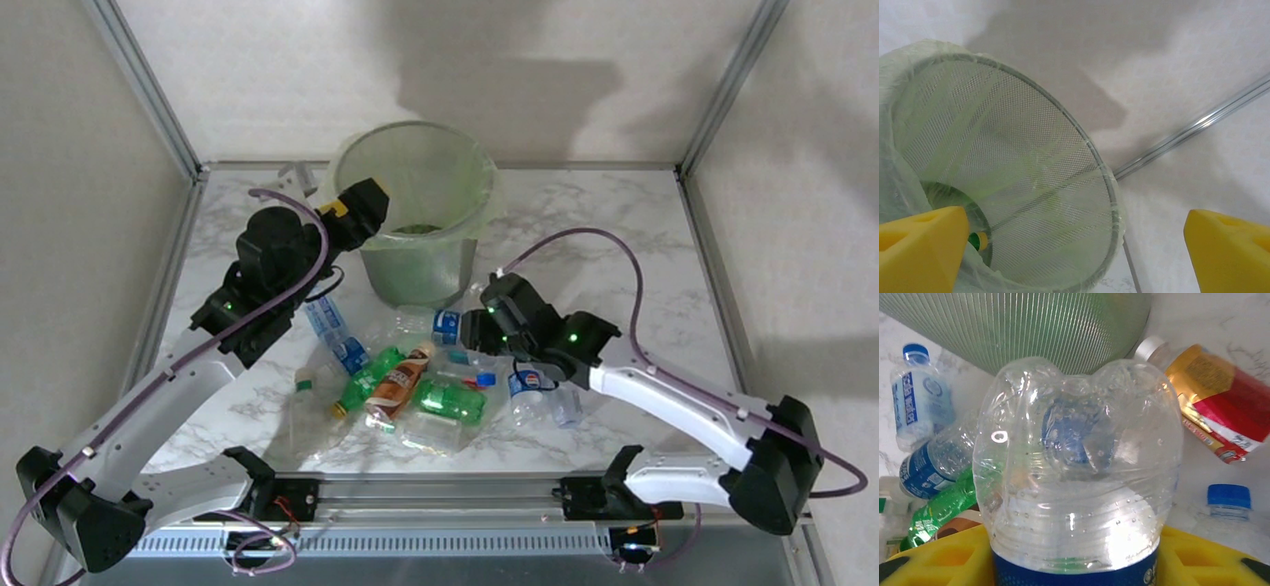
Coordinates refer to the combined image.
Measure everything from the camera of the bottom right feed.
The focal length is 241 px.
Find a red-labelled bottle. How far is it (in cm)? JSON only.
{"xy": [1212, 406], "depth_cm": 18.1}
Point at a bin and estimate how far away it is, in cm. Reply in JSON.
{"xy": [1032, 329], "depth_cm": 16.3}
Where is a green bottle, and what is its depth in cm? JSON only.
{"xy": [936, 516], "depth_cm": 24.5}
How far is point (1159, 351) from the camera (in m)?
0.22
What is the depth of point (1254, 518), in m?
0.20
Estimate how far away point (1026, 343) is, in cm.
17.6
